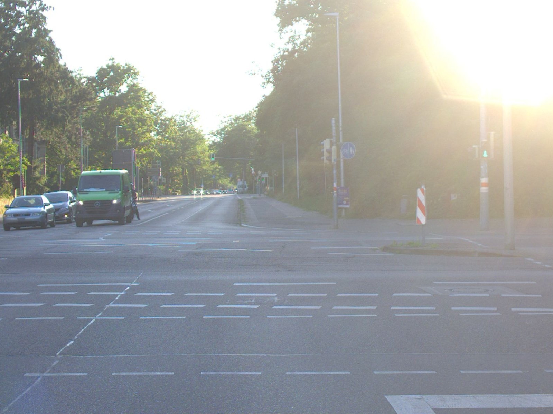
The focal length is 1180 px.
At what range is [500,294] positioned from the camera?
15991mm

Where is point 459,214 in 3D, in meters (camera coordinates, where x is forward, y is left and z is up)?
(45.11, -6.98, -0.29)

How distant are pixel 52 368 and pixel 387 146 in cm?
3898

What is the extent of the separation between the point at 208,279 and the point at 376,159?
100 ft

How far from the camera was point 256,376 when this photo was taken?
9.45 m

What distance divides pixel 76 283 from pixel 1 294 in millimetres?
1830

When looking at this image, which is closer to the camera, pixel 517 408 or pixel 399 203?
pixel 517 408

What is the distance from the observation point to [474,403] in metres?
8.30

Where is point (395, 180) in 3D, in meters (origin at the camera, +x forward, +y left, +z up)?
(48.21, -4.83, 1.08)

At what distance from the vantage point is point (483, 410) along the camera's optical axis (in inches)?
318

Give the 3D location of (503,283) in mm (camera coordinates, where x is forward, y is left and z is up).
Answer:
(17735, -3384, -1143)

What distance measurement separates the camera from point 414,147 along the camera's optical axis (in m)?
47.3

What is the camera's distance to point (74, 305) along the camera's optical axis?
1502 centimetres

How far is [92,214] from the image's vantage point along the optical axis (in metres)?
48.1

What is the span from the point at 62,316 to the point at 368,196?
37.2m

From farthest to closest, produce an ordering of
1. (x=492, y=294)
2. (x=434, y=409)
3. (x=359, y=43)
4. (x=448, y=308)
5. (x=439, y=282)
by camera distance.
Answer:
1. (x=359, y=43)
2. (x=439, y=282)
3. (x=492, y=294)
4. (x=448, y=308)
5. (x=434, y=409)

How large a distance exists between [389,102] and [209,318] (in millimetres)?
44037

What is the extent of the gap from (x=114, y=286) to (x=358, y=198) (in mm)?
32853

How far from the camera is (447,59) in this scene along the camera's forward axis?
143ft

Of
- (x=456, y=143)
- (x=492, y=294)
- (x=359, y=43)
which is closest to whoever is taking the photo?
(x=492, y=294)

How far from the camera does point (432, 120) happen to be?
45.2 m

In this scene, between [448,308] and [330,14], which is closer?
[448,308]

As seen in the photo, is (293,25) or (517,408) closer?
(517,408)
